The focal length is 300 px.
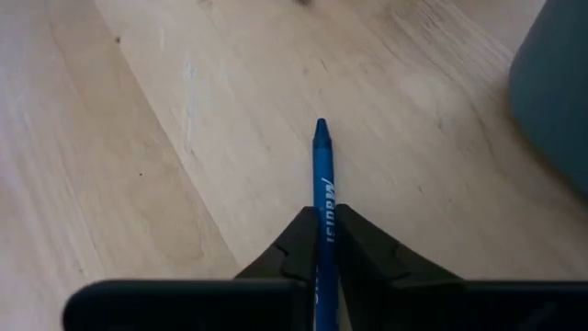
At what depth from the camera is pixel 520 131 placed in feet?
0.29

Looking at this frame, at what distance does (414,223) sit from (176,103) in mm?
83

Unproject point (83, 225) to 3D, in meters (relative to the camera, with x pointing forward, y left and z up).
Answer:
(0.091, 0.065, -0.018)

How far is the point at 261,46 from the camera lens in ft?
0.33

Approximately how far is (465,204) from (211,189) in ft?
0.24

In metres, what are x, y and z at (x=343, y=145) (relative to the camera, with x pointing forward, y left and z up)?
(0.091, -0.015, 0.006)

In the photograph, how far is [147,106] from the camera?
9.8 centimetres

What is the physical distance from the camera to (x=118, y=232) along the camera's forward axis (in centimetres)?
9.0

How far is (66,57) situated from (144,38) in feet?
0.09

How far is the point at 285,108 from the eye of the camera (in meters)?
0.10

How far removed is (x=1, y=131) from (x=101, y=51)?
42mm

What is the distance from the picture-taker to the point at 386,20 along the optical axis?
0.323 ft

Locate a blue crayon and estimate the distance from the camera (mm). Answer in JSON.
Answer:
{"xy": [322, 179], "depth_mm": 86}

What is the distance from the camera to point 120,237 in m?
0.09

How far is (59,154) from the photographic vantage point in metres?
0.10
